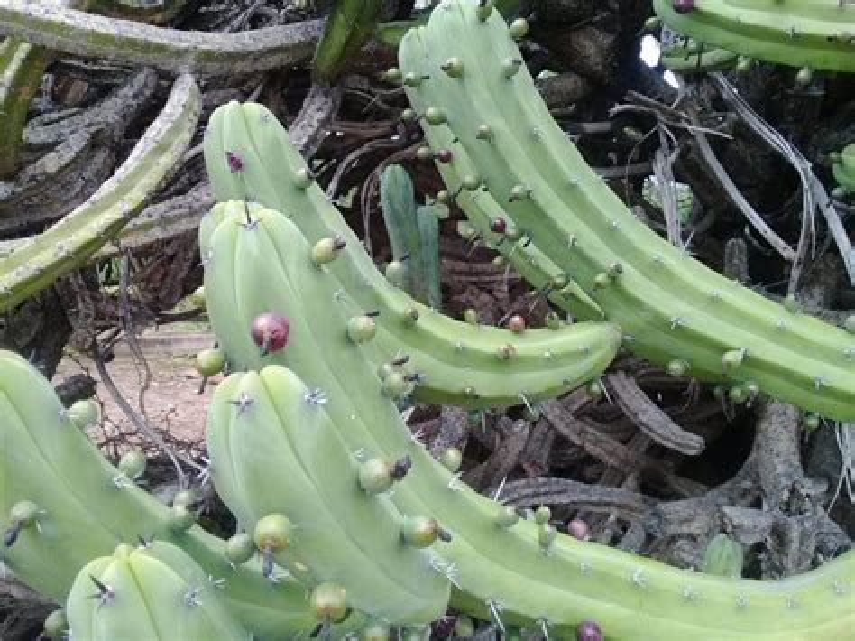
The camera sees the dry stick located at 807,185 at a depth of 1.94 m.
